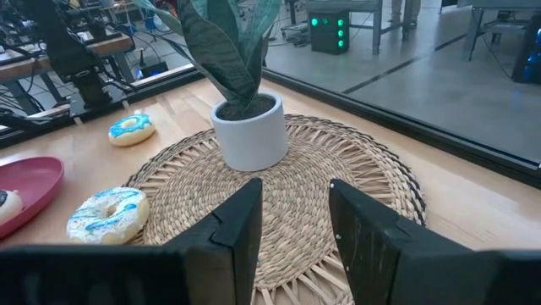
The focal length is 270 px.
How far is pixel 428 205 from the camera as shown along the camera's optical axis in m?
0.279

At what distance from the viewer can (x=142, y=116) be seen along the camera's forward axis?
0.526m

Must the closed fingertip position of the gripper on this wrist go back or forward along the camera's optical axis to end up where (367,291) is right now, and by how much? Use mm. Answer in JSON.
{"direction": "back", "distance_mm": 35}

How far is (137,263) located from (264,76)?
0.662m

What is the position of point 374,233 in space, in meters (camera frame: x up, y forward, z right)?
(-0.021, 0.069, 0.027)

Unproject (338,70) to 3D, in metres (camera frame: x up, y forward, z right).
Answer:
(0.768, 2.612, 0.661)

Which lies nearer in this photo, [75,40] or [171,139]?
[171,139]

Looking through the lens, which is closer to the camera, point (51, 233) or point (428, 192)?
point (428, 192)

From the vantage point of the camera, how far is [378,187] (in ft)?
1.000

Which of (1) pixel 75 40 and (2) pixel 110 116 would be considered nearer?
(1) pixel 75 40

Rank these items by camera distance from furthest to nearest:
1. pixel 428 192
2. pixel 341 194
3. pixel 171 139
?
pixel 171 139
pixel 428 192
pixel 341 194

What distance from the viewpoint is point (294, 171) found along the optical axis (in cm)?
35.4

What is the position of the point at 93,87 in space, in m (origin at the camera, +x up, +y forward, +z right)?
(0.147, 0.630, -0.412)

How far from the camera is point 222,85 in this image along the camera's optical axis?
1.046 feet

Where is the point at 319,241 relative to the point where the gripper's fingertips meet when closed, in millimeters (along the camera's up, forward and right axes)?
(-68, 150, 37)

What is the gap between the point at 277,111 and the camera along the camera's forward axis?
1.138ft

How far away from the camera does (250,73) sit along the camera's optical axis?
31.3 cm

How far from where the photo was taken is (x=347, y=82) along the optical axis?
2.355 metres

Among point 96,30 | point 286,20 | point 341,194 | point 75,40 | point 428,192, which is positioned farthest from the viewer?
point 286,20

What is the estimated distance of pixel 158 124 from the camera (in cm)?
55.2

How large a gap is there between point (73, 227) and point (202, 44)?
0.236 metres

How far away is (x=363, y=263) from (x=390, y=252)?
0.017 meters

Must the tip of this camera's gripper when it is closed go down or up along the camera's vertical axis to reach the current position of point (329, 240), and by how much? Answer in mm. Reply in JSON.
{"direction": "down", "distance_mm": 67}

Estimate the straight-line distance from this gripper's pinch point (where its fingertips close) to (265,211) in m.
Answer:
0.202

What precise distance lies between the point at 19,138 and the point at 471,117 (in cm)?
209.3

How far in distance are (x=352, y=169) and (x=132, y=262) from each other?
0.329 metres

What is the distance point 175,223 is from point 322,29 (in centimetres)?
301.6
